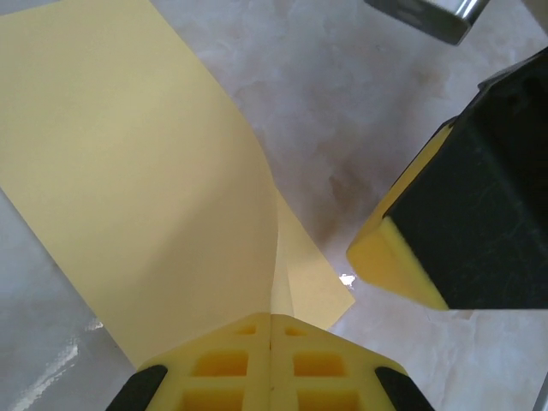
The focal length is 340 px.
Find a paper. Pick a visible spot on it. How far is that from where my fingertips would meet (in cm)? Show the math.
Where the fingertips would meet: at (271, 331), depth ≈ 9.4 cm
Paper: at (134, 167), depth ≈ 14.4 cm
Forward = object depth − fingertip depth = 14.4 − 9.4 = 5.0 cm
Right of the fingertips ≈ -5.9 cm
Down from the fingertips ≈ -5.2 cm
Total distance = √(forward² + right² + down²) = √(5.0² + (-5.9)² + (-5.2)²) = 9.3 cm
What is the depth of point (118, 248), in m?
0.14
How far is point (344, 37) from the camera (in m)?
0.19
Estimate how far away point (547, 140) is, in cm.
7.9
